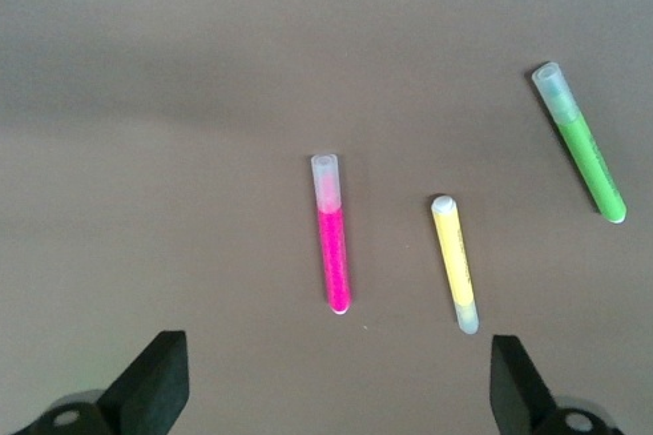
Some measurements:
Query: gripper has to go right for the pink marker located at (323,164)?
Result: No
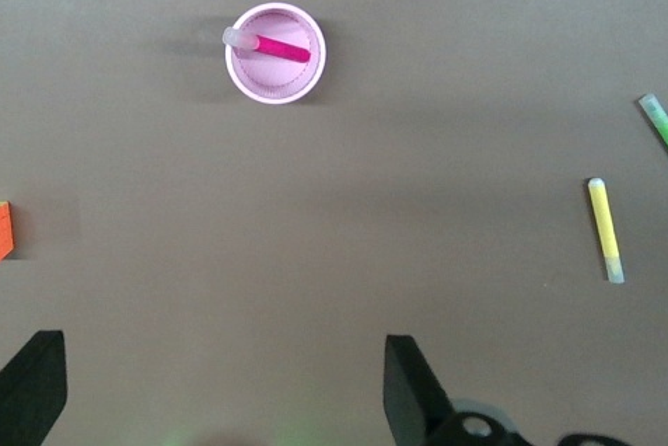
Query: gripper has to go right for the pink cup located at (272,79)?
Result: Yes
